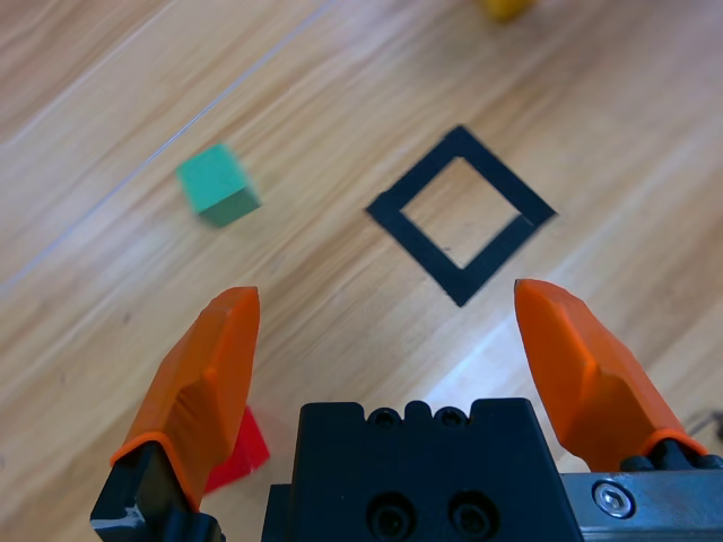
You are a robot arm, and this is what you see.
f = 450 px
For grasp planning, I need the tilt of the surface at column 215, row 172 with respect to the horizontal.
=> 1 degree.
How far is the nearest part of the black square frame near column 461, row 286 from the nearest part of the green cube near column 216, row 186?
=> 79 mm.
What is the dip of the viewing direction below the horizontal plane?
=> 79 degrees.
